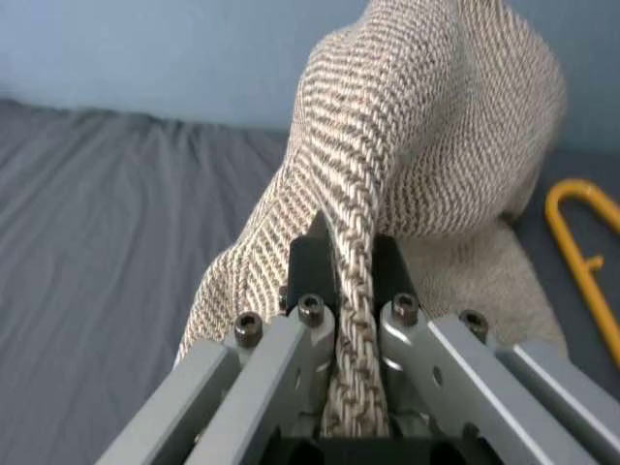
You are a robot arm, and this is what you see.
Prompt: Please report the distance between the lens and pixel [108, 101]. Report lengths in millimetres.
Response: Maybe 620 mm.

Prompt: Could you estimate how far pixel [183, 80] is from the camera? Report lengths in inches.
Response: Looks like 20.1 in.

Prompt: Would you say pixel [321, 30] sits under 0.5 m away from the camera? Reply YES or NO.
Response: YES

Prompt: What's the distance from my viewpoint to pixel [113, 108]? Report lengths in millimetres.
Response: That's 628 mm.

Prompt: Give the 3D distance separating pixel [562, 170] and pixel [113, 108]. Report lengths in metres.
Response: About 0.741 m.

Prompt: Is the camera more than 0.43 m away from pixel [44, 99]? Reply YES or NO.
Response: YES

